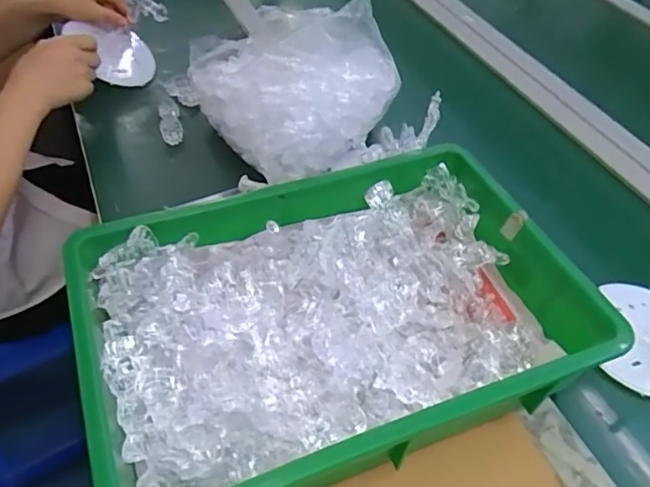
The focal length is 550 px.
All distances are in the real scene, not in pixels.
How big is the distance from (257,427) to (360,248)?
0.656 ft

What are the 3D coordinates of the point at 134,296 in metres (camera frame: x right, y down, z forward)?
(-0.173, 0.048, 0.497)

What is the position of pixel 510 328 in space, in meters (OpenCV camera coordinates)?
(0.171, 0.078, 0.516)

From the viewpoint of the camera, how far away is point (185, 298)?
1.555 feet

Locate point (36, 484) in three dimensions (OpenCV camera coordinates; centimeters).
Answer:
(-55.1, 45.9, 104.1)

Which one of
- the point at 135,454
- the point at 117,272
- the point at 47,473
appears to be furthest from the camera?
the point at 47,473

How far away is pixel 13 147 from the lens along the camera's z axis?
22.69 inches

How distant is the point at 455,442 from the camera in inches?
18.51

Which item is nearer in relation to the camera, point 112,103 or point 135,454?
point 135,454

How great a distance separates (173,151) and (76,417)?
691 mm

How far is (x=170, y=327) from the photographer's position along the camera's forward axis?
461 millimetres

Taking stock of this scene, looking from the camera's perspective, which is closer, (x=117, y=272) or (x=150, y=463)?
(x=150, y=463)

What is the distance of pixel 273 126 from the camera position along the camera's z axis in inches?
24.52

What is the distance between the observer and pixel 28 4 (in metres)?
0.75

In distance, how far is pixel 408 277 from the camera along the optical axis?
52.3 centimetres

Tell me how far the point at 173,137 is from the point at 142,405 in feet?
1.35

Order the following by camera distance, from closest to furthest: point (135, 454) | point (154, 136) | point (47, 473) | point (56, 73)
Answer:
point (135, 454) < point (56, 73) < point (154, 136) < point (47, 473)

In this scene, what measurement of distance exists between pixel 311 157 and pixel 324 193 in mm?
100

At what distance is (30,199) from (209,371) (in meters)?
0.54

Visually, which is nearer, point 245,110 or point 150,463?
point 150,463

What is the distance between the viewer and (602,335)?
44.6cm

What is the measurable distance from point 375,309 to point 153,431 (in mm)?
217

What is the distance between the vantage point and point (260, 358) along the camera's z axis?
0.45 m
